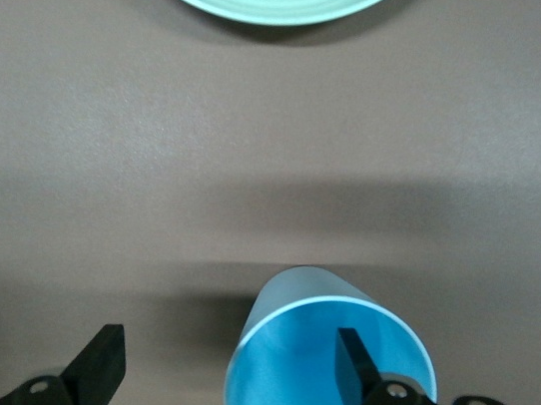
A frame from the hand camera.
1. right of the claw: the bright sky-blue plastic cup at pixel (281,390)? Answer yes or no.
yes
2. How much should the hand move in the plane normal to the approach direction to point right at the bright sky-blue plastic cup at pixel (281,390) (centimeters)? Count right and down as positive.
2.4, 3.2
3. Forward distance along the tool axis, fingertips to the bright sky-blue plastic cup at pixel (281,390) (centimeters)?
2.3
